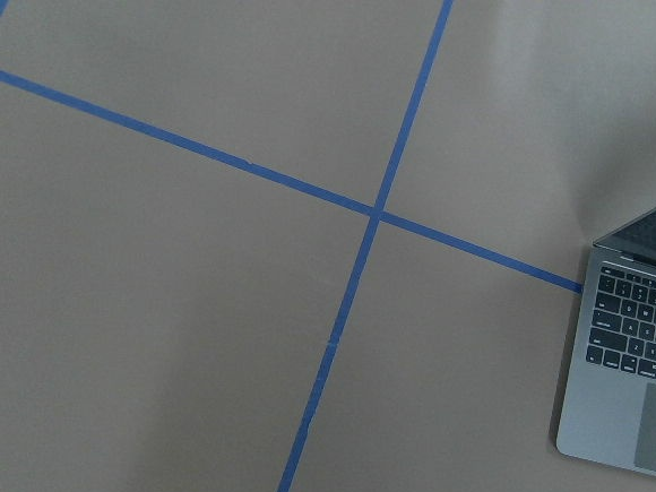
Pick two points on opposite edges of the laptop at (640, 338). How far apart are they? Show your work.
Real span ≈ 25.6 cm
Edge pixels: (640, 217), (640, 472)
Apparent span = 472 − 217 = 255 px
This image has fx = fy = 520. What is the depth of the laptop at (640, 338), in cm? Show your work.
Depth = focal length × real span ÷ apparent span = 520 × 25.6 ÷ 255 = 52.2 cm
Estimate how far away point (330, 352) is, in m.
0.50
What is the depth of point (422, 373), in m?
0.51
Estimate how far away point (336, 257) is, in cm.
51.2
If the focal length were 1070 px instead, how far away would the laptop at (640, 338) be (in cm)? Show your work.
Depth = focal length × real span ÷ apparent span = 1070 × 25.6 ÷ 255 = 107.4 cm
